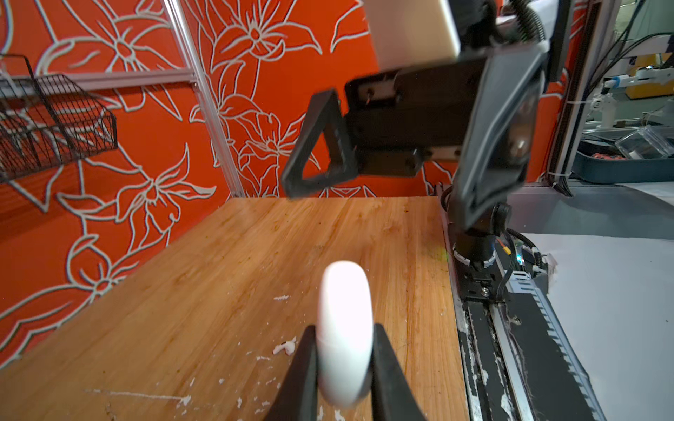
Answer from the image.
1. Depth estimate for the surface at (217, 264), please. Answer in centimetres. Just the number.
54.8
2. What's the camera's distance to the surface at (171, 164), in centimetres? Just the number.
69.7
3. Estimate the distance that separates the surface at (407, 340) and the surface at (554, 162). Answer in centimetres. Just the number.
59.5
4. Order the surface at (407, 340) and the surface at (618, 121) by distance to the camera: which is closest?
surface at (407, 340)
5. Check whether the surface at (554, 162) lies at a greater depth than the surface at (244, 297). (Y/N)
Y.
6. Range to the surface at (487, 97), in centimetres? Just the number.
9.9
